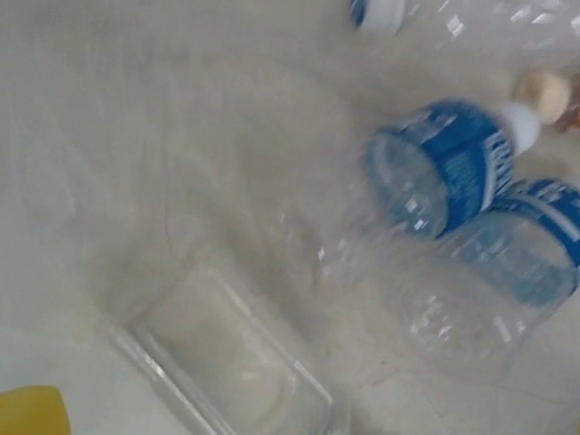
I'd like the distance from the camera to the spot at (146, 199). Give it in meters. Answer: 0.25
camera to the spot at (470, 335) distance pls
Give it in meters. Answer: 0.23
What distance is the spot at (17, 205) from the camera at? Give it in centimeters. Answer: 23
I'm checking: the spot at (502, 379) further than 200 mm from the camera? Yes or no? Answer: Yes
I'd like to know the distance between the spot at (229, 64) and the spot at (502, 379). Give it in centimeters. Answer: 24
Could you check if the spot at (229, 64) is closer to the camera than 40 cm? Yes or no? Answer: Yes
